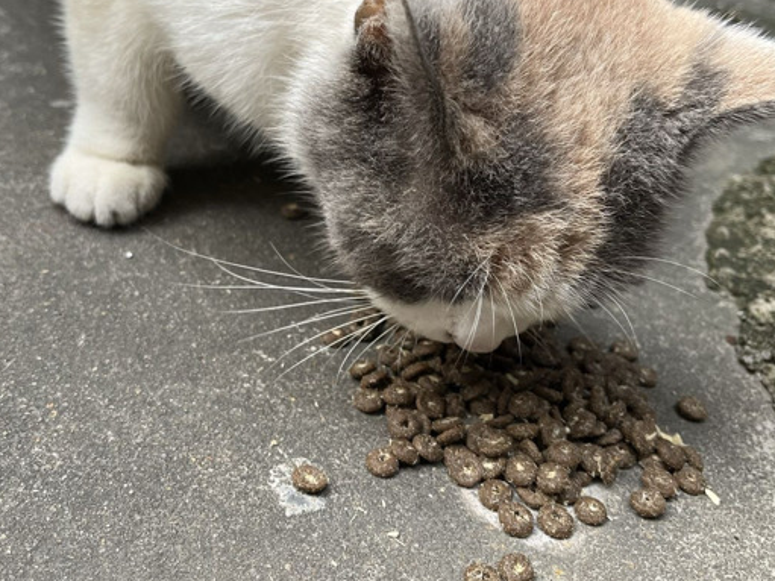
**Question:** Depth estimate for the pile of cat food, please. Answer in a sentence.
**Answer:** From the lens, the pile of cat food is about 306 millimetres away.

